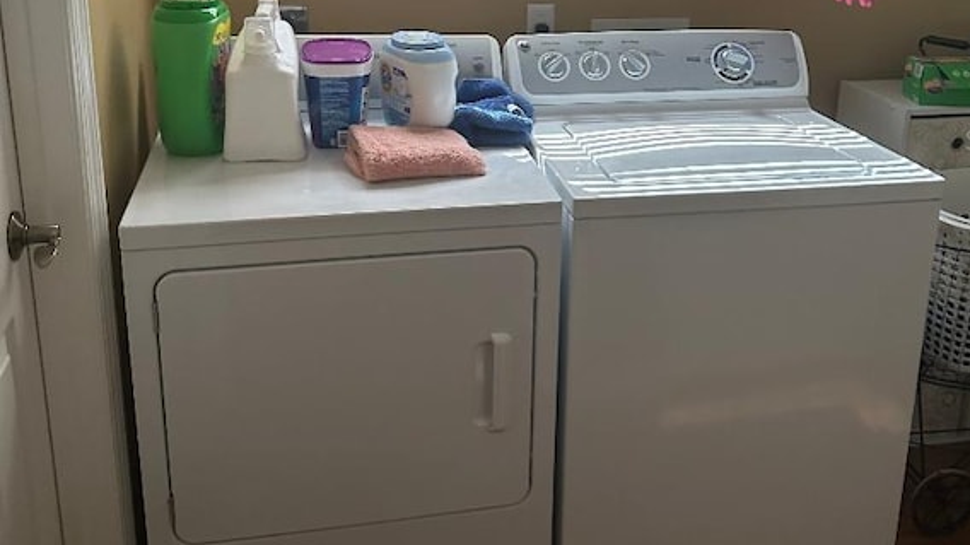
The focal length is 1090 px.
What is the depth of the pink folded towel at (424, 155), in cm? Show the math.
Edges: (344, 154), (481, 154)
Physical span: about 23.2 cm
Span in the image = 481 - 344 = 137 px
Depth = focal length * physical span / span in the image = 1090 * 23.2 / 137 = 184.6 cm
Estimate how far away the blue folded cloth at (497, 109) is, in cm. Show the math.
Edges: (452, 120), (533, 119)
Physical span: about 15.1 cm
Span in the image = sqrt((533 - 452)^2 + (120 - 119)^2) = 81 px
Depth = focal length * physical span / span in the image = 1090 * 15.1 / 81 = 203.2 cm
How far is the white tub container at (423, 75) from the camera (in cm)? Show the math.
Edges: (418, 31), (418, 129)
Physical span: about 18.0 cm
Span in the image = 129 - 31 = 98 px
Depth = focal length * physical span / span in the image = 1090 * 18.0 / 98 = 200.2 cm
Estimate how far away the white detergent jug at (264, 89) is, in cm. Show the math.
Edges: (265, 0), (265, 163)
Physical span: about 28.8 cm
Span in the image = 163 - 0 = 163 px
Depth = focal length * physical span / span in the image = 1090 * 28.8 / 163 = 192.6 cm
